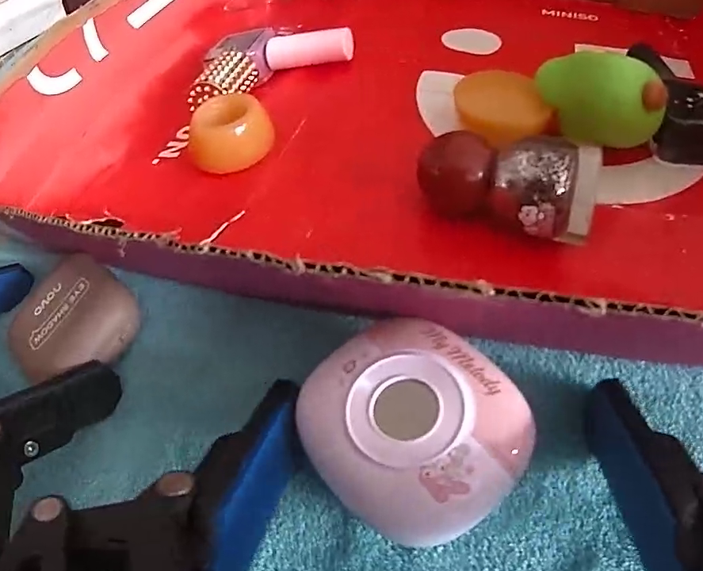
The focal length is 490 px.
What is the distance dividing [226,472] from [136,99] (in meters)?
0.218

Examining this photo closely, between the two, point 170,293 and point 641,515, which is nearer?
point 641,515

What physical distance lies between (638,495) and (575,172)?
0.088 meters

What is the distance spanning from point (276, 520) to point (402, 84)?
0.182 meters

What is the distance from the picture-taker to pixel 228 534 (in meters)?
0.075

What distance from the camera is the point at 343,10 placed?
0.274 meters

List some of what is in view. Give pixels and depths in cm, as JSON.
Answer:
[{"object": "pink compact", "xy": [417, 430], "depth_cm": 9.3}]

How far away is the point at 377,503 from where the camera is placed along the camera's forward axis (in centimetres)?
9.2

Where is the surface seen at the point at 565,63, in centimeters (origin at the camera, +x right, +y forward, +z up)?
(7.1, 14.2, 7.7)

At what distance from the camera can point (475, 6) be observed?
0.839ft

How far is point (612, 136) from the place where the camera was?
14.0 centimetres

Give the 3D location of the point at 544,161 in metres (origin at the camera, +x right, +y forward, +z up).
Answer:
(0.054, 0.128, 0.036)

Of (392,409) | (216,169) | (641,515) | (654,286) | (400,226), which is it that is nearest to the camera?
(641,515)

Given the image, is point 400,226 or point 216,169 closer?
point 400,226

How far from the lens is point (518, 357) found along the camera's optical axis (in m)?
0.123

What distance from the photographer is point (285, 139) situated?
0.194 m

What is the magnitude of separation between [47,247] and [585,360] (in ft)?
0.675

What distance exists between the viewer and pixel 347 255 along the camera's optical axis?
0.150 metres
